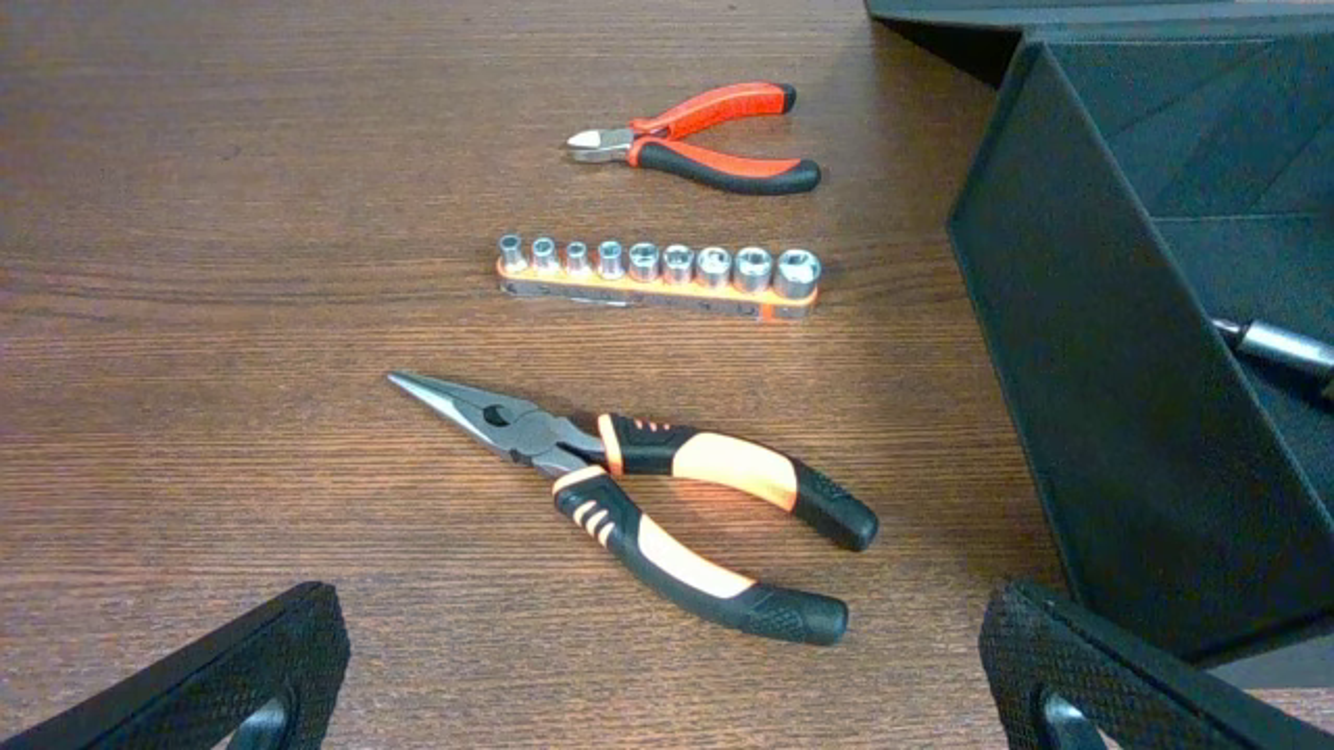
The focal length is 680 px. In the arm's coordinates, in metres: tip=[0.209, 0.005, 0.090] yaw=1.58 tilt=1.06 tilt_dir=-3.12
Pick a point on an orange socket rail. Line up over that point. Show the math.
Orange socket rail: pixel (657, 271)
Where the gripper would land: (670, 722)
Gap right in the picture ≈ -0.006 m
Gap up in the picture ≈ 0.150 m
Picture right, in the arm's axes = (cos(yaw), sin(yaw)) = (cos(1.58), sin(1.58)) = (-0.009, 1.000)
Picture up, in the arm's axes = (-sin(yaw), cos(yaw)) = (-1.000, -0.009)
Move = gap right × picture right + gap up × picture up = -0.006 × (-0.009, 1.000) + 0.150 × (-1.000, -0.009) = (-0.150, -0.007) m
Target = tip + move = (0.209, 0.005) + (-0.150, -0.007) = (0.059, -0.002) m
Distance to move = √((-0.150)² + (-0.007)²) = 0.150 m
Lined up before moving (within 0.02 m)? 0.150 ≥ 0.02, so no
